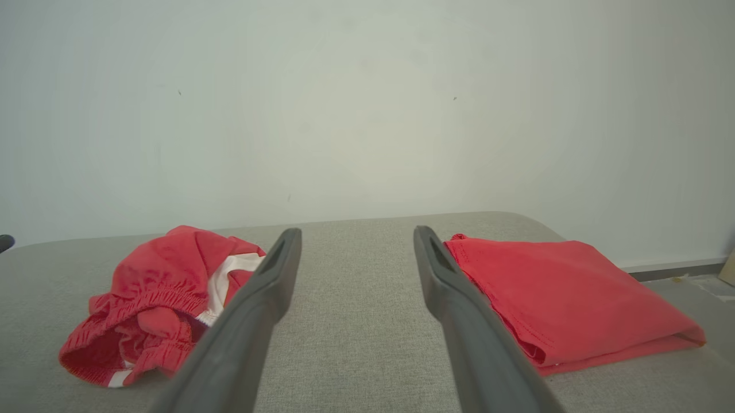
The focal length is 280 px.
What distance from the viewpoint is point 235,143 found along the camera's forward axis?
604 mm

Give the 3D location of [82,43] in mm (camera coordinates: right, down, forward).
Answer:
(-563, -359, 516)

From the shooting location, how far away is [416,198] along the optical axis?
67.1 centimetres

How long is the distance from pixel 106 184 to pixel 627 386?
0.936 metres

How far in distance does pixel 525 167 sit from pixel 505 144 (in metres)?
0.080

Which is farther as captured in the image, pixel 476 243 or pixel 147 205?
pixel 147 205

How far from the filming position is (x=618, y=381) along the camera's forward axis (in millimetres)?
221

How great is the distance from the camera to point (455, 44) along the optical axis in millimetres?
548

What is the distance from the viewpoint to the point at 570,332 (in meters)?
0.229

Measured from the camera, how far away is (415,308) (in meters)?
0.295

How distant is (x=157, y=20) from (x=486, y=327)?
2.439ft

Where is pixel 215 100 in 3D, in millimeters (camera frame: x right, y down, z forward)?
(-316, -259, 569)

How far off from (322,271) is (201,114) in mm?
466

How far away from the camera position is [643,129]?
62.3 cm

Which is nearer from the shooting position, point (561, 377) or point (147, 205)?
point (561, 377)

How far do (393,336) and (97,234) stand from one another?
80.6 cm

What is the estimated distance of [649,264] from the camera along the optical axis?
2.548ft

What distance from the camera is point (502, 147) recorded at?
2.069 feet

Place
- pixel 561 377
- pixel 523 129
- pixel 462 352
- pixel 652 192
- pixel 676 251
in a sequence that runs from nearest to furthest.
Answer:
pixel 462 352, pixel 561 377, pixel 523 129, pixel 652 192, pixel 676 251

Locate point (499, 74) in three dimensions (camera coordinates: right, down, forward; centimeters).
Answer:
(26.8, -31.2, 57.2)

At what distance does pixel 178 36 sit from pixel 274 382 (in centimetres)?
64.2

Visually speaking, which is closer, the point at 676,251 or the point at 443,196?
the point at 443,196

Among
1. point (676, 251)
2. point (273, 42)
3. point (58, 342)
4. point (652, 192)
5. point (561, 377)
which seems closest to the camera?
point (561, 377)
